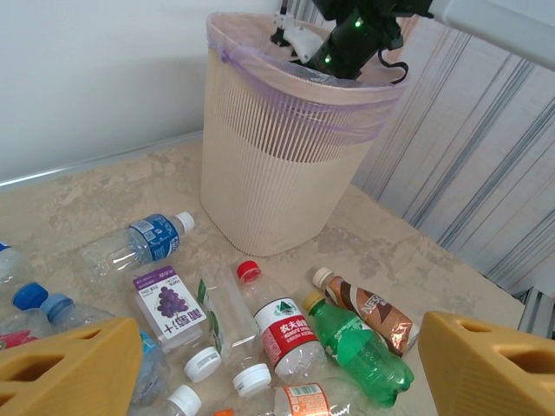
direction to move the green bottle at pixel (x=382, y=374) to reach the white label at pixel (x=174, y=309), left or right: left
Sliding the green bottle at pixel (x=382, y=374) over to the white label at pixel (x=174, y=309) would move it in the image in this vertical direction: up.
